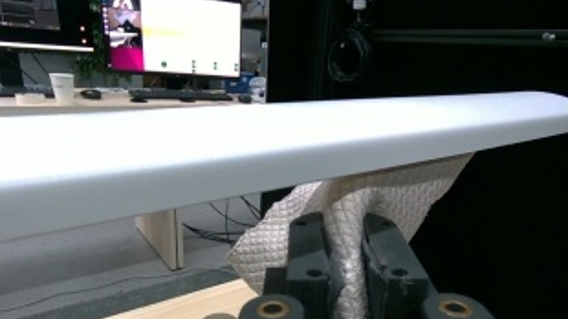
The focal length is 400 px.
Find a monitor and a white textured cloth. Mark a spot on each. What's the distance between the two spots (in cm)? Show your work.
Monitor: at (171, 37), depth ≈ 176.8 cm
White textured cloth: at (394, 193), depth ≈ 11.7 cm
Gap across the image ≈ 102.4 cm
Depth gap = 176.8 - 11.7 = 165.1 cm
Total distance = sqrt(gap across the image^2 + depth gap^2) = sqrt(102.4^2 + 165.1^2) = 194.3 cm
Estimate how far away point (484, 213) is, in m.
1.123
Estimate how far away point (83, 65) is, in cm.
177.1
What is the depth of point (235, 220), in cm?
230.8
